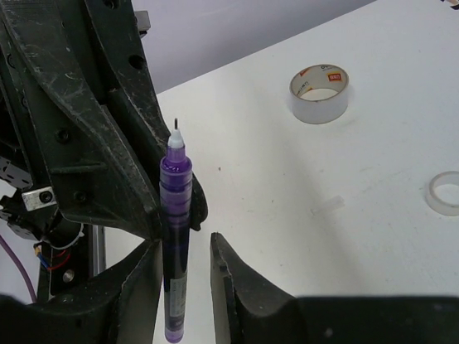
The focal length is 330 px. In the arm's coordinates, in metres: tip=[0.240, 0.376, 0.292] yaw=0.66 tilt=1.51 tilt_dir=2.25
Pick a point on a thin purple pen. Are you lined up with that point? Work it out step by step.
Thin purple pen: at (176, 165)
Where the gripper would land if lowered vertically: (187, 239)
Error right in the image ≈ 0.019 m (as if seen from straight overhead; perspective puts the point's pixel left of the landing spot)
Error up in the image ≈ -0.013 m (as if seen from straight overhead; perspective puts the point's pixel above the landing spot)
Image right, in the arm's axes = (cos(yaw), sin(yaw)) = (cos(0.66), sin(0.66)) = (0.790, 0.613)
Image up, in the arm's axes = (-sin(yaw), cos(yaw)) = (-0.613, 0.790)
Move = error right · image right + error up · image up = 0.019 · (0.790, 0.613) + (-0.013) · (-0.613, 0.790) = (0.023, 0.001) m
Target = tip + move = (0.240, 0.376) + (0.023, 0.001) = (0.263, 0.377) m
Length of the move = √(0.023² + 0.001²) = 0.023 m
Lined up (within 0.02 m)? 0.023 ≥ 0.02, so no
